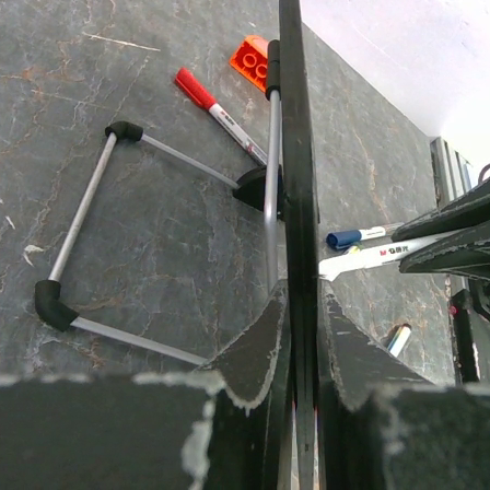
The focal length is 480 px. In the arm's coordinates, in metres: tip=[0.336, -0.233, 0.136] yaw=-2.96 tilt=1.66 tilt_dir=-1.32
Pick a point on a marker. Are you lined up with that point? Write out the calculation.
Marker: pixel (200, 96)
Going straight down, the gripper lands at: (145, 429)
Offset right in the image ~ -0.027 m (measured parallel to the ground, though from here the point appears right of the landing spot)
Offset up in the image ~ 0.270 m
Image right, in the arm's axes = (cos(yaw), sin(yaw)) = (cos(-2.96), sin(-2.96)) = (-0.984, -0.181)
Image up, in the arm's axes = (-sin(yaw), cos(yaw)) = (0.181, -0.984)
Move = offset right * image right + offset up * image up = -0.027 * (-0.984, -0.181) + 0.270 * (0.181, -0.984) = (0.075, -0.261) m
Goal = tip + move = (0.336, -0.233) + (0.075, -0.261) = (0.411, -0.494) m
Length of the move = sqrt(0.075**2 + (-0.261)**2) = 0.272 m
Lined up (within 0.02 m)? 0.272 >= 0.02, so no
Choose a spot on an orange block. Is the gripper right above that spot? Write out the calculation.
Orange block: pixel (248, 58)
Going straight down, the gripper lands at: (145, 429)
Offset right in the image ~ 0.005 m
Offset up in the image ~ 0.371 m
Image right, in the arm's axes = (cos(yaw), sin(yaw)) = (cos(-2.96), sin(-2.96)) = (-0.984, -0.181)
Image up, in the arm's axes = (-sin(yaw), cos(yaw)) = (0.181, -0.984)
Move = offset right * image right + offset up * image up = 0.005 * (-0.984, -0.181) + 0.371 * (0.181, -0.984) = (0.062, -0.366) m
Goal = tip + move = (0.336, -0.233) + (0.062, -0.366) = (0.398, -0.599) m
Length of the move = sqrt(0.062**2 + (-0.366)**2) = 0.371 m
Lined up (within 0.02 m)? 0.371 >= 0.02, so no
